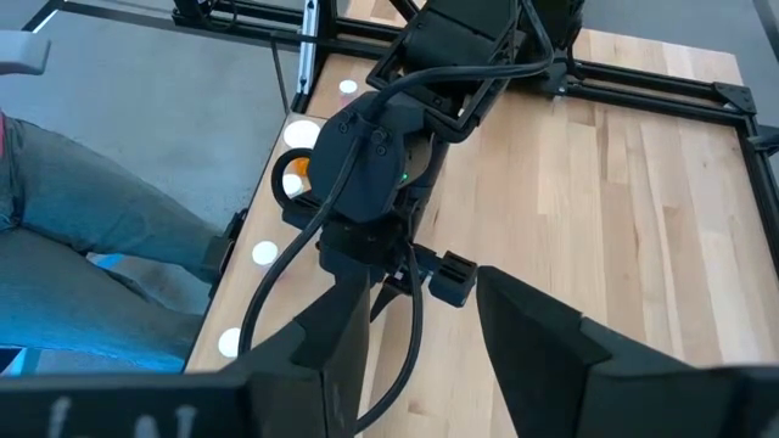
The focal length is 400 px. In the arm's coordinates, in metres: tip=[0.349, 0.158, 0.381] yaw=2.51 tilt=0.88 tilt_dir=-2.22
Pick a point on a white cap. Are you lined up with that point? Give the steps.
White cap: pixel (265, 250)
Where the gripper would land if it went straight down: (392, 402)
Error right in the picture ≈ -0.137 m
Error up in the picture ≈ 0.136 m
Picture right, in the arm's axes = (cos(yaw), sin(yaw)) = (cos(2.51), sin(2.51)) = (-0.807, 0.590)
Picture up, in the arm's axes = (-sin(yaw), cos(yaw)) = (-0.590, -0.807)
Move = error right · picture right + error up · picture up = -0.137 · (-0.807, 0.590) + 0.136 · (-0.590, -0.807) = (0.030, -0.191) m
Target = tip + move = (0.349, 0.158) + (0.030, -0.191) = (0.379, -0.033) m
Length of the move = √(0.030² + (-0.191)²) = 0.193 m
Lined up (within 0.02 m)? 0.193 ≥ 0.02, so no
